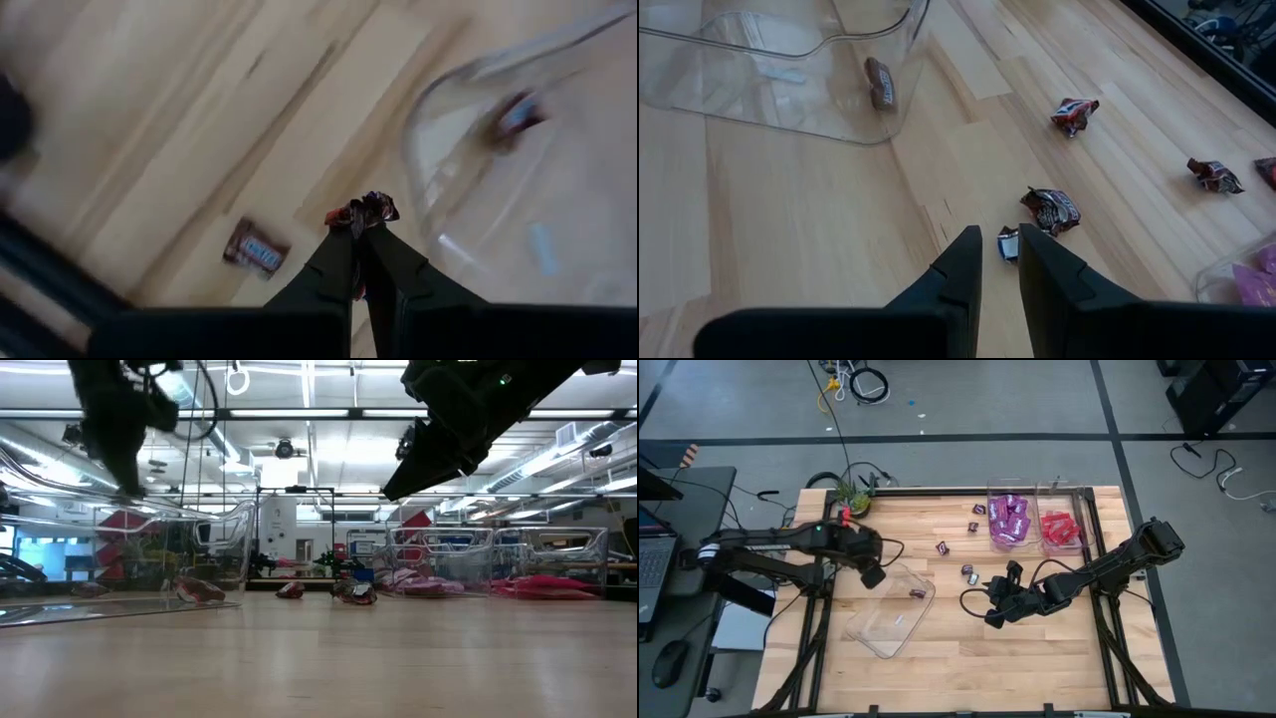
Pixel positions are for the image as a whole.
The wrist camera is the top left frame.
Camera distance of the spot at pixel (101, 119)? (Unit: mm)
That's 248 mm.

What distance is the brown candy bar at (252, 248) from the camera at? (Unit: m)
Roughly 0.230 m from the viewpoint.

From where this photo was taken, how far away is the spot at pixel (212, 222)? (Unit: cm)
It's 24.8 cm away.

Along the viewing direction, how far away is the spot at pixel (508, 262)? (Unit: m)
Around 0.245 m.

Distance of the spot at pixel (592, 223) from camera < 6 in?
no

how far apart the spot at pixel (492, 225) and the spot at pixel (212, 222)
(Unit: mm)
It comes to 215 mm.

